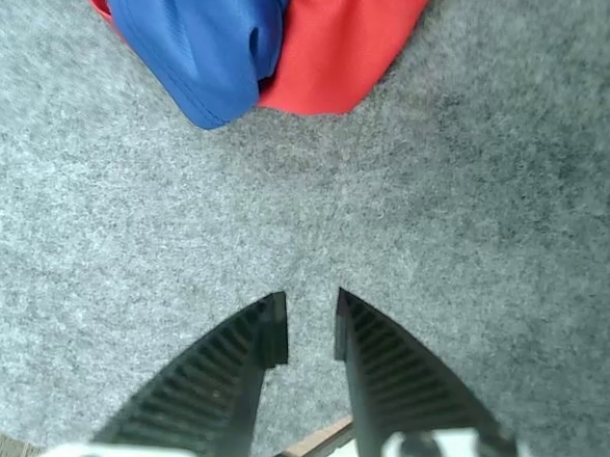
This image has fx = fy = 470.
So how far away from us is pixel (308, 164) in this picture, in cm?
roughly 21.8 cm

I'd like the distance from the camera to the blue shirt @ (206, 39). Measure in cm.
roughly 15.9 cm

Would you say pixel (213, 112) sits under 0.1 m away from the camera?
no

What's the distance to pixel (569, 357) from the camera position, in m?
roughly 0.221 m

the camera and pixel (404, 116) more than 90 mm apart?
yes

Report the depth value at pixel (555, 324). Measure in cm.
roughly 21.9 cm

